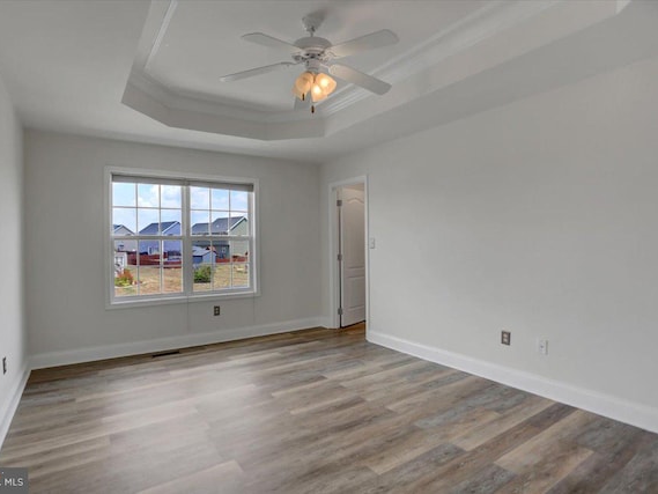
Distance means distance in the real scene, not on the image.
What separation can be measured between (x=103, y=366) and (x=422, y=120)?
13.0ft

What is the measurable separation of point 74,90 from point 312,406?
9.82ft

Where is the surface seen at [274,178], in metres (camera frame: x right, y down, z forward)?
(-0.74, -0.92, 5.30)

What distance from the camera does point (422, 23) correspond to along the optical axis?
267 cm

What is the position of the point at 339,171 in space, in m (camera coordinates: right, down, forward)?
(0.14, -1.01, 5.31)

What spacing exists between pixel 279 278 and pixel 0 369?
10.5 feet

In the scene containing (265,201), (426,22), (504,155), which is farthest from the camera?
(265,201)

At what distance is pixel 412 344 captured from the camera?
4277mm

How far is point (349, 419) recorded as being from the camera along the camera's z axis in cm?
274

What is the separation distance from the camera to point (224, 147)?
4.65 metres

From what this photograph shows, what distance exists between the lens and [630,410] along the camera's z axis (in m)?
2.66

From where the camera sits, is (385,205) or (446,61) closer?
(446,61)

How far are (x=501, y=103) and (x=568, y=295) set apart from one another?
1.64 meters

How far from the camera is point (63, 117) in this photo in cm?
349

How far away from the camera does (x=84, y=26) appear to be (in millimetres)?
2104

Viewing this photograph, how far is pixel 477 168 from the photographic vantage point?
143 inches

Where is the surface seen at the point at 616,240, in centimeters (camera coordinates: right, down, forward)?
(197, -5, 275)

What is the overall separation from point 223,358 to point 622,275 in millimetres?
3569

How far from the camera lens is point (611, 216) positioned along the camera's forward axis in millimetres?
2782

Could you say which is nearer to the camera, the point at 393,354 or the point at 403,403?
the point at 403,403

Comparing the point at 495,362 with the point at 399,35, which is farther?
the point at 495,362

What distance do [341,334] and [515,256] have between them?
256 centimetres

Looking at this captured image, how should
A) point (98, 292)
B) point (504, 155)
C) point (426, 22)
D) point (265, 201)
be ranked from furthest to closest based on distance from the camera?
1. point (265, 201)
2. point (98, 292)
3. point (504, 155)
4. point (426, 22)
